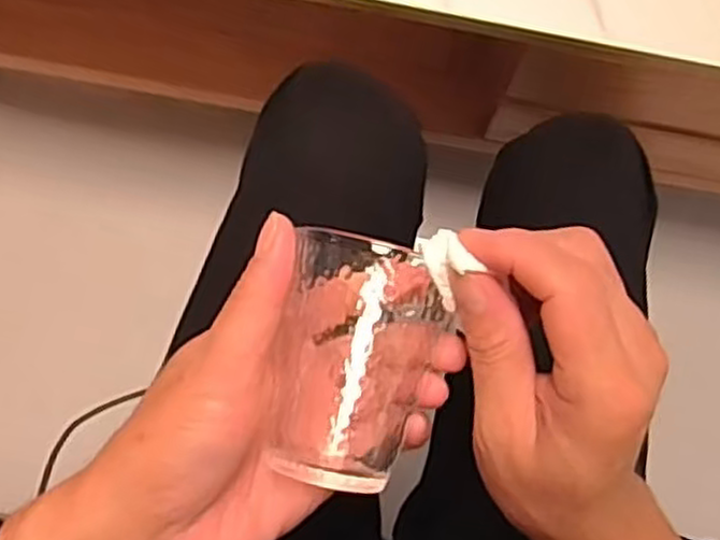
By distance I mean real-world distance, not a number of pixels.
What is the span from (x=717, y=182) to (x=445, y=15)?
494 millimetres

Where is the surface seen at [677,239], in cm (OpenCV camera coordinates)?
(83.1, -7.9, 200.3)

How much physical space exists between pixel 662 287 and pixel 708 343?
11.02 inches

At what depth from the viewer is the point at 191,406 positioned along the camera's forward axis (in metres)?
0.29

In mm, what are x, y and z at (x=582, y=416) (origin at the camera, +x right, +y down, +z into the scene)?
(77, 51, 263)

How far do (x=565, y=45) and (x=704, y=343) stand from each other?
1841mm

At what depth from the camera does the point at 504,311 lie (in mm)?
289

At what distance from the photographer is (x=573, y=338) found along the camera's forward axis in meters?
0.26

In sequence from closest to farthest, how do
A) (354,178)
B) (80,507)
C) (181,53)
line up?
(80,507), (354,178), (181,53)

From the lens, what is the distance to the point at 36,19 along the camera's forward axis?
2.936 ft

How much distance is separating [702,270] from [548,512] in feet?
6.49

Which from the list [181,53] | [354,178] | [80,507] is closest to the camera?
[80,507]

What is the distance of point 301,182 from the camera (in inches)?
18.58

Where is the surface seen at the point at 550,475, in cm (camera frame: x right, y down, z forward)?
(7.0, 7.6, 28.1)

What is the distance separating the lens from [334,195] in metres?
0.48

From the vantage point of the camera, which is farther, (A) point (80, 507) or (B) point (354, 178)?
(B) point (354, 178)

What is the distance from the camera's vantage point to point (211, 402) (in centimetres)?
29.5

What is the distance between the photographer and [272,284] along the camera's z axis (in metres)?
0.31

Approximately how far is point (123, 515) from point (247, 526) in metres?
0.05

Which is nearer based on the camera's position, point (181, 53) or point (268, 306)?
point (268, 306)

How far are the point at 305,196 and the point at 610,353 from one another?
0.819 feet

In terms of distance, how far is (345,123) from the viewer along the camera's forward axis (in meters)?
0.47
